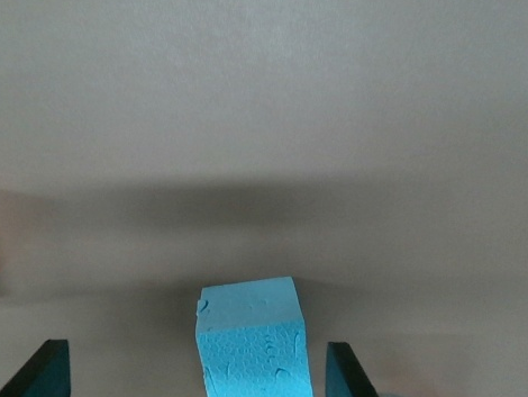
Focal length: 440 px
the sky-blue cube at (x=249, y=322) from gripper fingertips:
0.07 m
